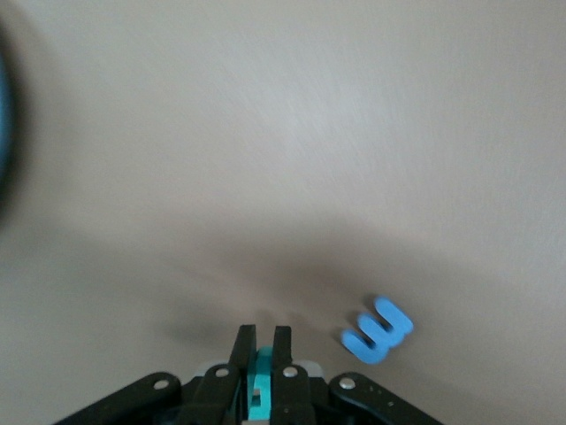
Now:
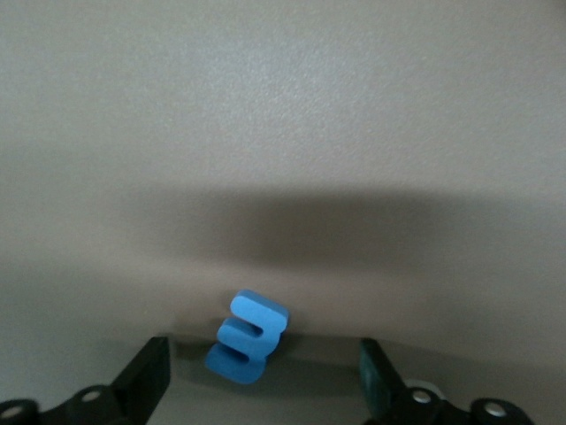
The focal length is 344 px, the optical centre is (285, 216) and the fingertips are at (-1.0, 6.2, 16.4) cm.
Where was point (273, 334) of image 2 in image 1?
[399, 333]
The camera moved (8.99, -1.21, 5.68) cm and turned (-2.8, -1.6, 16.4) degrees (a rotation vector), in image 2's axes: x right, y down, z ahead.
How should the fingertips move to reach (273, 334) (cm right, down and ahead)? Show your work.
Same point in image 1: (399, 333)
Lens distortion: small
Corrected for the turn = (399, 333) rotated by (2.8, 1.6, -16.4) degrees = (434, 278)
Parallax in x = 434 - 273 = 161 px
Pixels from centre = 434 - 285 = 149 px
Depth = (focal length * move right - pixels from centre * move ahead) / parallax = (344 * 8.99 - 149 * 5.68) / 161 = (3092.56 - 846.32) / 161 = 2246.24 / 161 = 14.0 cm
Right of the camera = (x - centre x) * depth / focal length = (273 - 285) * 14.0 / 344 = -0.5 cm
Down from the camera = (y - centre y) * depth / focal length = (334 - 216) * 14.0 / 344 = 4.8 cm
From the fingertips = (right, down, depth) - fingertips = (-0.5, 4.8, 14.0) - (-1.0, 6.2, 16.4) = (0.5, -1.4, -2.4) cm
Between the fingers? maybe
